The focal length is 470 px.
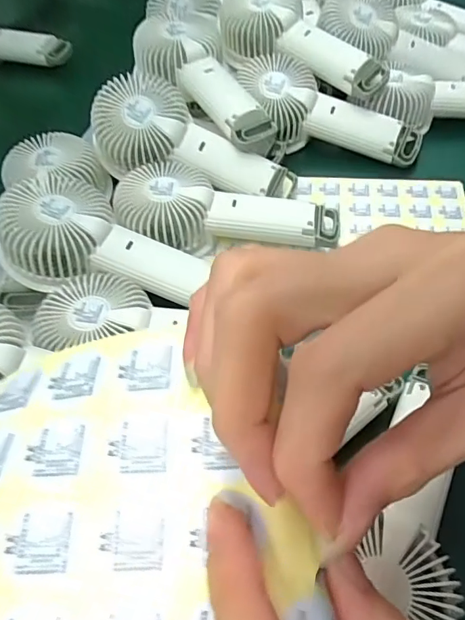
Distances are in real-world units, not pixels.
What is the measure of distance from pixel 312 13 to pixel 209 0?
4.38 inches

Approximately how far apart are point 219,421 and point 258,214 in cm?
28.1

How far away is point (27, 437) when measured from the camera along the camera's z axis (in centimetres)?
14.9

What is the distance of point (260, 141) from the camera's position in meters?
0.41

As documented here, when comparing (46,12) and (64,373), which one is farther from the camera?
(46,12)

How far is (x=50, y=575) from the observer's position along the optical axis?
12.5 cm

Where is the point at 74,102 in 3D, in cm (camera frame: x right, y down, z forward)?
(-20.0, -26.3, 63.1)

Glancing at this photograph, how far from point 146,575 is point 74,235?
0.871 feet

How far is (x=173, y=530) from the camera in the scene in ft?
0.43

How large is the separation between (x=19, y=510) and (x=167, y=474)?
43mm

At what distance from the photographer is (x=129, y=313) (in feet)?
1.05

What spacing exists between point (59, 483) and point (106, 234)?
0.24 meters

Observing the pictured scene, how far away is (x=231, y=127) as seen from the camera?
408mm

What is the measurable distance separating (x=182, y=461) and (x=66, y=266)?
246 mm

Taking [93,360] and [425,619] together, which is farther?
[425,619]

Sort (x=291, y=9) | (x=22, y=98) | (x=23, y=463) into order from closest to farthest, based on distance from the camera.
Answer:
(x=23, y=463) → (x=291, y=9) → (x=22, y=98)

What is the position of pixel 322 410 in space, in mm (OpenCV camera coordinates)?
(21, 23, 106)

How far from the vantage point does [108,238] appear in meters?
0.35

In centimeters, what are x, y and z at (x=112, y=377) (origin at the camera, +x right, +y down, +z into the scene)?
(-4.0, 2.3, 15.6)

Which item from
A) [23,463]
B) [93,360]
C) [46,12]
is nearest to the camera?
[23,463]

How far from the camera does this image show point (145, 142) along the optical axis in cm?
40.7

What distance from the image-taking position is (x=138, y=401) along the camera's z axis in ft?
0.49
